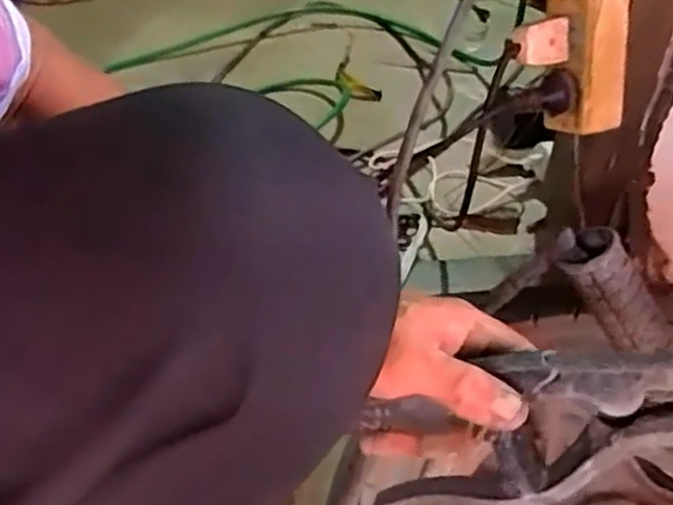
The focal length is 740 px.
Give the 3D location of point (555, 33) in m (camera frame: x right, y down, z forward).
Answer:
(0.167, -0.168, 0.600)

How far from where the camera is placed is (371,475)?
20.58 inches

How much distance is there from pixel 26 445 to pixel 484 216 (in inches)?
25.00

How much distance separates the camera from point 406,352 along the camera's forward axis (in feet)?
1.25

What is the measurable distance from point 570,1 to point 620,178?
0.18 m

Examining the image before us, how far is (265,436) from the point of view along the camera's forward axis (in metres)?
0.23

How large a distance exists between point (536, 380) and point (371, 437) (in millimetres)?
99

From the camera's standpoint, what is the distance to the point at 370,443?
1.378 feet

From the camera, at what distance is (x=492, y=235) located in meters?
0.80

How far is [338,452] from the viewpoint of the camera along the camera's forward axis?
628 mm

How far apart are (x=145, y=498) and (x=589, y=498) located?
431 millimetres

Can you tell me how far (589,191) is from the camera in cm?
70.8

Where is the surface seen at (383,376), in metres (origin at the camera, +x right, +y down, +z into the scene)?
(0.023, 0.064, 0.383)

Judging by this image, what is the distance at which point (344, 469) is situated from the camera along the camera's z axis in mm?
567

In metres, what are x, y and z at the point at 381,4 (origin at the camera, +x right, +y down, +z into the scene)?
(0.073, -0.431, 1.330)

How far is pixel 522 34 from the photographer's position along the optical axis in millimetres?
600
